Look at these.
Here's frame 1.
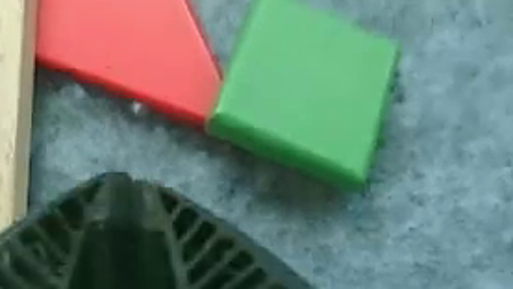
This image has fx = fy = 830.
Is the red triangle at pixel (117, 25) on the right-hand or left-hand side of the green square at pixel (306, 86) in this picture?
left
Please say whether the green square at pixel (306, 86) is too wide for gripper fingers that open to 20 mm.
yes
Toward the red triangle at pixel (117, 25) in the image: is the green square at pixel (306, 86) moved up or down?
up
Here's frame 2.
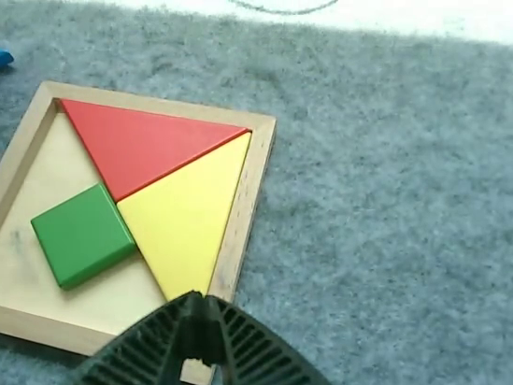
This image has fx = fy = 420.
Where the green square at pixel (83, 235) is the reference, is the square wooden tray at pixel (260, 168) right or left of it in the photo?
right
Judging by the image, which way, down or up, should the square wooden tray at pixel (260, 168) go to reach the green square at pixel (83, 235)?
down
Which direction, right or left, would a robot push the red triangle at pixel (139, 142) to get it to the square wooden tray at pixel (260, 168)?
right
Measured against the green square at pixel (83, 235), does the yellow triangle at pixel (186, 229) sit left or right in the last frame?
right
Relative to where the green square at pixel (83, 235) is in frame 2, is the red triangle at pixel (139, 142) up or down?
up
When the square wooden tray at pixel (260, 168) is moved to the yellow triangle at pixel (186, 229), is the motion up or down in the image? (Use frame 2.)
down
